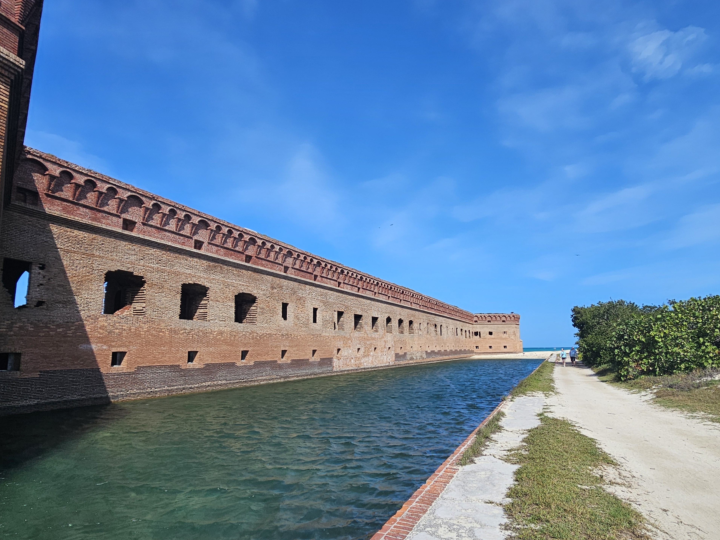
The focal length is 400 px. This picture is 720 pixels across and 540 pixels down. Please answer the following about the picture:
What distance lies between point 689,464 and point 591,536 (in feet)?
11.0

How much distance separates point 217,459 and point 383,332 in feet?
79.0

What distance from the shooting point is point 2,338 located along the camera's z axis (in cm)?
958

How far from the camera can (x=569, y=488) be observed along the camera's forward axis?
4391 millimetres

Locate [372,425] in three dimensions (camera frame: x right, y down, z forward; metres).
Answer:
(0.29, 3.87, 9.91)

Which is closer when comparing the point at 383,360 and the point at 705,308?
the point at 705,308

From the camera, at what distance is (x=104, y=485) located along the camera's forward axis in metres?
5.60

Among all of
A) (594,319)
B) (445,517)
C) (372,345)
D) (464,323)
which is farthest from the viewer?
(464,323)

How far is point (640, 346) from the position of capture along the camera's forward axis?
1618cm

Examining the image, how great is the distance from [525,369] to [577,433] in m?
25.8

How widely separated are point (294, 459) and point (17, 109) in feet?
26.6

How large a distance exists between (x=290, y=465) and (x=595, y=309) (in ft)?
125

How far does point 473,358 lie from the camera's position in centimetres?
5190

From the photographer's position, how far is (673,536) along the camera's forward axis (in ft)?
11.1

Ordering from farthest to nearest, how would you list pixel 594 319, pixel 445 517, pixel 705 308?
pixel 594 319, pixel 705 308, pixel 445 517

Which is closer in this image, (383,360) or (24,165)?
(24,165)

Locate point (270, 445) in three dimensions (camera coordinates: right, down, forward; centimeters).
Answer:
(-178, 346, 786)

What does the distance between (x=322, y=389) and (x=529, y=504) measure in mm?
13472

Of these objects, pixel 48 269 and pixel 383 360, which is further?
pixel 383 360

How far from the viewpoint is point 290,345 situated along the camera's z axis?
1957cm

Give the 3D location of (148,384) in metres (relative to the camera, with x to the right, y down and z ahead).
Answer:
(-6.77, 3.66, 12.77)

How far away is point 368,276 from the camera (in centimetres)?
2927

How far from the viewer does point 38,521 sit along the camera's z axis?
450 cm
